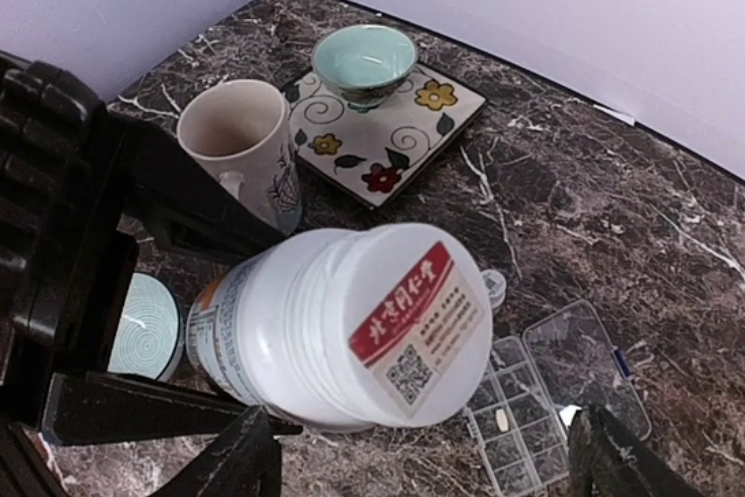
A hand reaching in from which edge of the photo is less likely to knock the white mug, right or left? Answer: Right
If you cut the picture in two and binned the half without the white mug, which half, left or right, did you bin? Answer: Right
